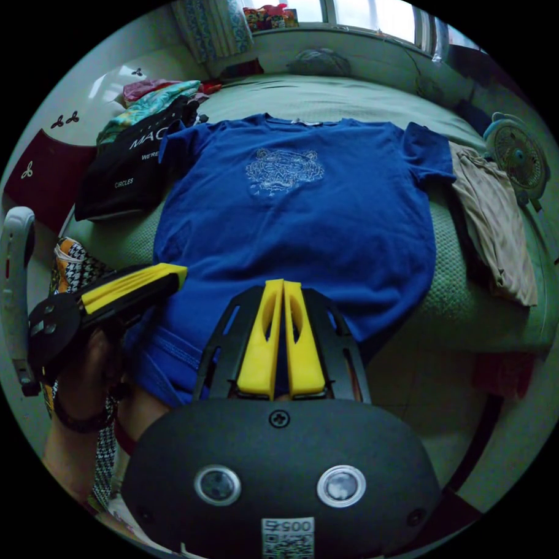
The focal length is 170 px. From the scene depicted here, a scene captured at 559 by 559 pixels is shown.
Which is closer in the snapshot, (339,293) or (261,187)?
(339,293)

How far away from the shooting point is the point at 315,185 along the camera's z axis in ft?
0.846

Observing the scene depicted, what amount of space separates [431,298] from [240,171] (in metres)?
0.395

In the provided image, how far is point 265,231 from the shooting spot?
242mm

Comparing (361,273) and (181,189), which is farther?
(181,189)

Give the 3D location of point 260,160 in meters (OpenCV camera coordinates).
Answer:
(-0.040, -0.241, 0.302)

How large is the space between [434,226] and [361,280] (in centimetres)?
16.9

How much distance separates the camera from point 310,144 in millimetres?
295

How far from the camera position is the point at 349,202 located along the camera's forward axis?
0.235 metres

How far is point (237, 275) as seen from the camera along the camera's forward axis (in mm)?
232

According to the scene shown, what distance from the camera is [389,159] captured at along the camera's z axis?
253mm

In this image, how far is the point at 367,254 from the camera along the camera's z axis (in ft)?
0.689

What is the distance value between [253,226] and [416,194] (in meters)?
0.286

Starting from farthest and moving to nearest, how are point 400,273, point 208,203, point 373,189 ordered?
point 208,203 → point 373,189 → point 400,273

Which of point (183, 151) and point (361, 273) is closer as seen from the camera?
point (361, 273)

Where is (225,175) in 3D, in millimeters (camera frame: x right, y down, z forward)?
(-109, -210, 301)

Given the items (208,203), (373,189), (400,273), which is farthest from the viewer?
(208,203)

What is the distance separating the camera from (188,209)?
0.296 m

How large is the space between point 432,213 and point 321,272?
0.760ft

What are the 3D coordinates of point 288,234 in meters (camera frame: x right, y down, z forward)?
(0.012, -0.062, 0.231)

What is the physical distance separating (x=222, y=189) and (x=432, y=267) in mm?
373

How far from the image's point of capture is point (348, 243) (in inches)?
8.55

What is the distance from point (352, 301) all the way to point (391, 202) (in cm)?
17.6
